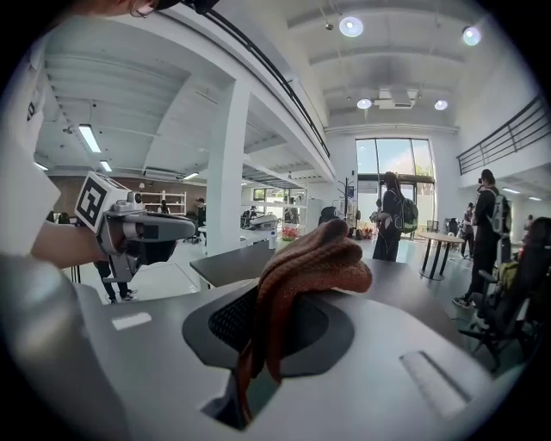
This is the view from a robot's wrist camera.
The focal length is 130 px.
- How much distance lies between the surface at (257, 127) and the cloth at (312, 259), point to point? Tell me briefly.
- Around 9.8ft.
- which one closer to camera, the surface at (185, 139) or the surface at (374, 116)? Answer in a sentence.
- The surface at (185, 139) sits closer.
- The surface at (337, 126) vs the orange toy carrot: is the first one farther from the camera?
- This photo doesn't show any orange toy carrot.
- Estimate, in the real 3D scene, the distance from the surface at (223, 98) to the surface at (224, 214). Answer in a sentence.
- It comes to 3.9ft.
